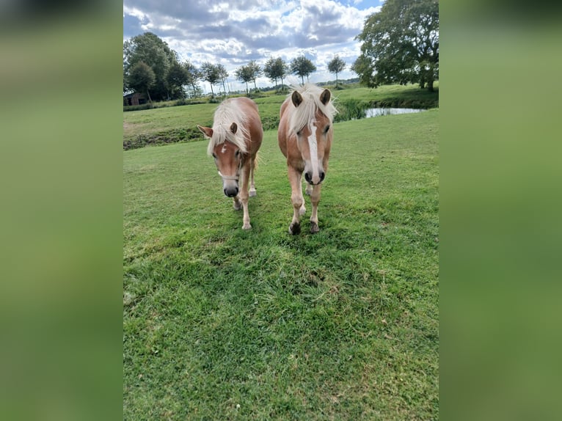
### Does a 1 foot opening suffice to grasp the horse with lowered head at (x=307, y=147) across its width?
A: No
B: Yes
A: No

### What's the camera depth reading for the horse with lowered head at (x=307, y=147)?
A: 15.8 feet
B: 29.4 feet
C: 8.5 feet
C: 8.5 feet

